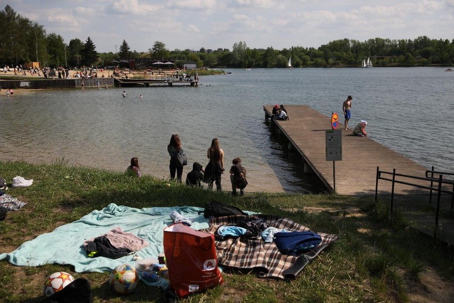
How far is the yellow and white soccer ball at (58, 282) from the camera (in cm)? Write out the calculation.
Endpoints: (43, 293), (71, 274)
Actual span ≈ 39.2 cm
Span in pixels = √((71 − 43)² + (293 − 274)²) = 34 px
Focal length ≈ 400 px
Depth = focal length × actual span ÷ span in pixels = 400 × 39.2 ÷ 34 = 461.2 cm
